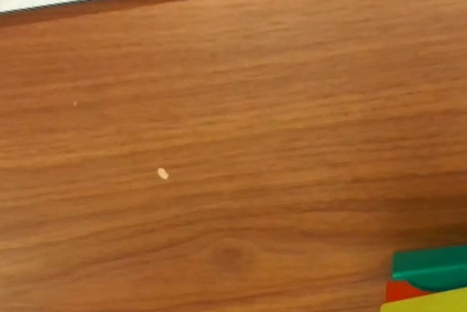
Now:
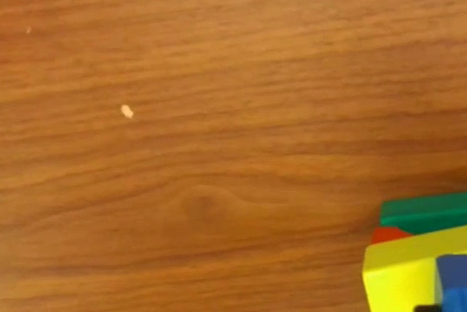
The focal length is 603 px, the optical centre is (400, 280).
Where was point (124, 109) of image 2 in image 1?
[160, 171]
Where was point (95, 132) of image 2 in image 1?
[134, 192]
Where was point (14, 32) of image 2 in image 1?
[62, 105]
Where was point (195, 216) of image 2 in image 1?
[223, 265]
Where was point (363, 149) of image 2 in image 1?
[376, 206]
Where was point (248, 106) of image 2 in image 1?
[272, 169]
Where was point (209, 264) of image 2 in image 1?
[235, 308]
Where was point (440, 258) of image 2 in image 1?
out of view
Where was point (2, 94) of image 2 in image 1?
[50, 159]
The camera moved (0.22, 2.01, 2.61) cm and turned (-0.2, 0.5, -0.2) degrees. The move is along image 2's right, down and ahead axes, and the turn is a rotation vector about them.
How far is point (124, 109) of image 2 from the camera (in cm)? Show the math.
In image 1: (160, 171)
Lens distortion: small
Without the rotation = (160, 171) rotated by (0.2, -0.5, 0.2) degrees = (154, 168)
Disparity in y = 168 - 109 = 59 px
Pixels from centre = 168 - 280 = -112 px
Depth = (focal length * move down - pixels from centre * move ahead) / disparity = (603 * 2.01 - (-112) * 2.61) / 59 = (1212.03 - (-292.32)) / 59 = 1504.35 / 59 = 25.5 cm
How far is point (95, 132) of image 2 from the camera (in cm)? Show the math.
In image 1: (134, 192)
Lens distortion: small
Without the rotation = (134, 192) rotated by (0.2, -0.5, 0.2) degrees = (128, 189)
Disparity in y = 189 - 132 = 57 px
Pixels from centre = 189 - 280 = -91 px
Depth = (focal length * move down - pixels from centre * move ahead) / disparity = (603 * 2.01 - (-91) * 2.61) / 57 = (1212.03 - (-237.51)) / 57 = 1449.54 / 57 = 25.4 cm
